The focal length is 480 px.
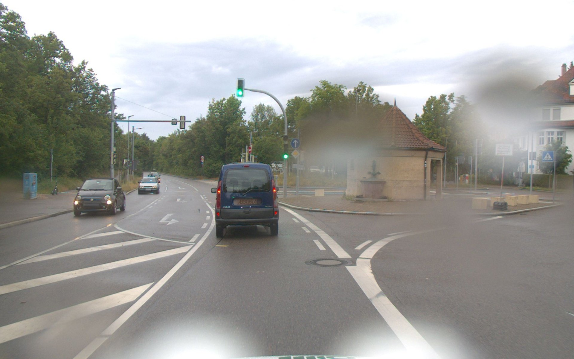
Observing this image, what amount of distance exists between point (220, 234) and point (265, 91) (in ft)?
60.0

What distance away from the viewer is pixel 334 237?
1195 cm

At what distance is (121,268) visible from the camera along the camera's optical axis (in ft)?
27.4

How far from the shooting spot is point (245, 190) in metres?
11.5

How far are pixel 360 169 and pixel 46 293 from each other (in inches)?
792

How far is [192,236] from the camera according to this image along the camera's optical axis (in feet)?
41.4

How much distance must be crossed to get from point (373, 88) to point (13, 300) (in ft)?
189

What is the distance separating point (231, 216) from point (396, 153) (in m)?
14.6

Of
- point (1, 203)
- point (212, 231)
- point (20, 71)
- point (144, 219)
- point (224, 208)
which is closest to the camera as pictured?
point (224, 208)

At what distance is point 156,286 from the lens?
6.91 metres

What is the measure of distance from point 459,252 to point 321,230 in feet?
13.3

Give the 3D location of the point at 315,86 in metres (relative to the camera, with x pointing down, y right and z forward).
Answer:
(-10.40, 2.92, 58.69)

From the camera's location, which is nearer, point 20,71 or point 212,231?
point 212,231

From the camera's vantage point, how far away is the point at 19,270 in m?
8.13

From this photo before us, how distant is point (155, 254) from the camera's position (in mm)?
9714

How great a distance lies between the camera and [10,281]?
7390mm

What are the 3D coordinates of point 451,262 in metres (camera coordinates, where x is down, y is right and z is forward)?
(1.52, 2.96, 8.93)

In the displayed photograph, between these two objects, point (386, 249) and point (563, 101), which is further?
point (563, 101)

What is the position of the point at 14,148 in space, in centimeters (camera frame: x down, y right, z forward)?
(-207, -2119, 3692)

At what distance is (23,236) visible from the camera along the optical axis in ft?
42.8

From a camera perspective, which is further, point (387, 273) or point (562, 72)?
point (562, 72)

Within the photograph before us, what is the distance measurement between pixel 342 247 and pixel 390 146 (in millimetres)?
14746

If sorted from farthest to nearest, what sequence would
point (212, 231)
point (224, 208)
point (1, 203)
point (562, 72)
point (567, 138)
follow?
point (562, 72), point (567, 138), point (1, 203), point (212, 231), point (224, 208)
